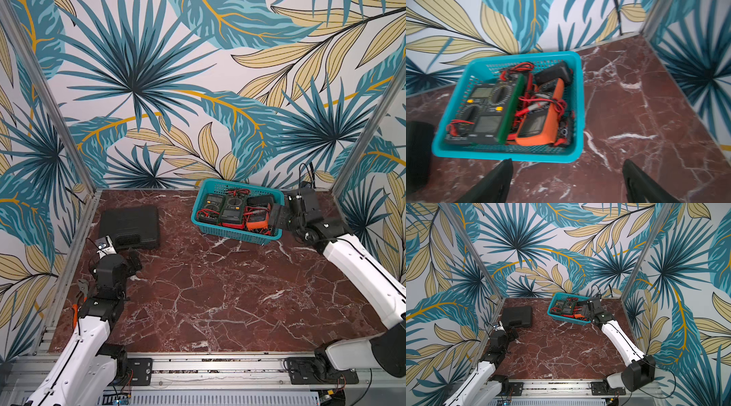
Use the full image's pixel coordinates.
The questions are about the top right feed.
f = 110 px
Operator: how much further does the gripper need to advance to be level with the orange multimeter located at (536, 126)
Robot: 4.5 inches more.
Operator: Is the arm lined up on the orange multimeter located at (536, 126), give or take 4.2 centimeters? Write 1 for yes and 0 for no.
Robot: 0
